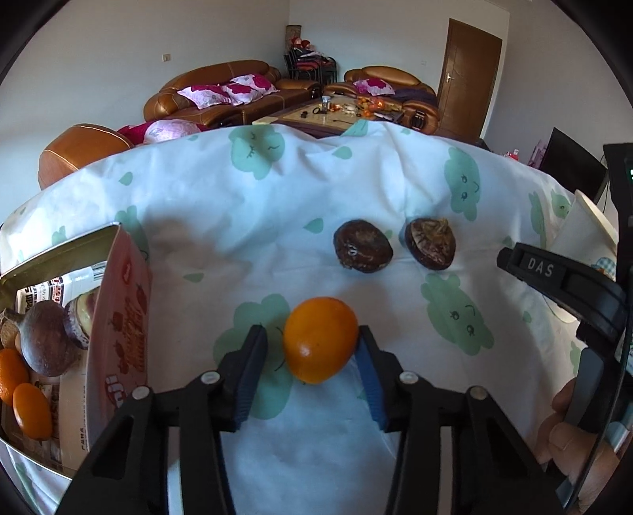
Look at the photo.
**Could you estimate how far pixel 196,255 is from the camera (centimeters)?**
15cm.

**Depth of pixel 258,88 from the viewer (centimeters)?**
207cm.

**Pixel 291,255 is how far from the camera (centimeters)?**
16cm.

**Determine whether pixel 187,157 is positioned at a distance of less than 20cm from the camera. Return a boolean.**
True

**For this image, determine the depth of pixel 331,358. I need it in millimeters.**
98mm.

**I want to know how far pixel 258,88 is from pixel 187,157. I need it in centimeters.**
277cm.

